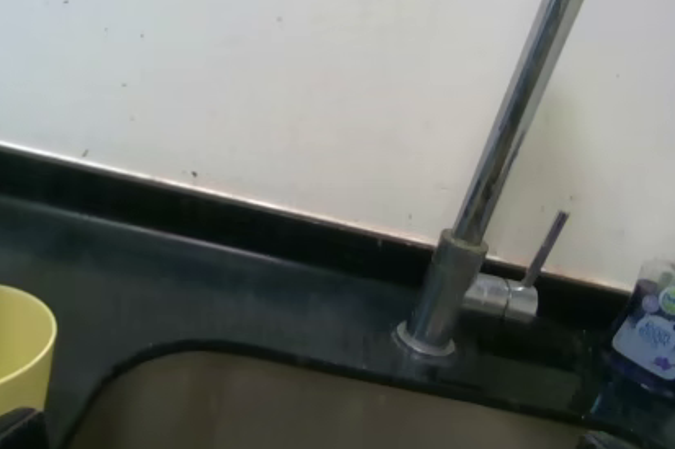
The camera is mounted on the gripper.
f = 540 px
### I want to know the distance between the gripper fingertips and the faucet seen at (453, 284). Measure in inches. Roughly is fine.
13 in

